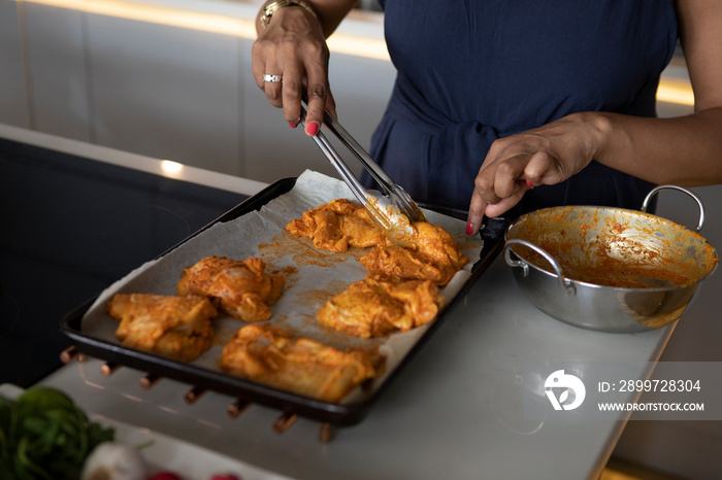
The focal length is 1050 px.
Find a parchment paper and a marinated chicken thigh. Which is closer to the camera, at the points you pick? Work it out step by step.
Parchment paper: at (289, 261), depth ≈ 101.2 cm
Marinated chicken thigh: at (297, 364), depth ≈ 83.0 cm
Comparison: 83.0 < 101.2
Closer: marinated chicken thigh
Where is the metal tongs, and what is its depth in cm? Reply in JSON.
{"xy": [375, 204], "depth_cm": 103.5}
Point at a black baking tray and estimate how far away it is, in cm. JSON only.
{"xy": [259, 388], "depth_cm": 78.5}
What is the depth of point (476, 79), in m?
1.148
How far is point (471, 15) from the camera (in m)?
1.122
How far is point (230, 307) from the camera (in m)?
0.905
